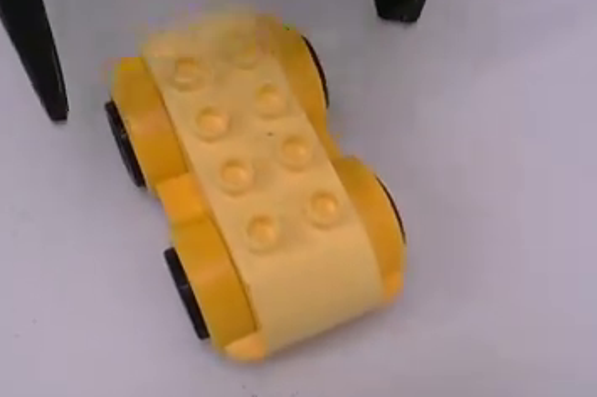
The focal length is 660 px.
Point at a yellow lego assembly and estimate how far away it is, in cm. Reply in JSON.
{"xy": [286, 251], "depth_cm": 15.6}
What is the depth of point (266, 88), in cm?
16.8
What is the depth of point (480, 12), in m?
0.222
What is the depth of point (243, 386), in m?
0.184
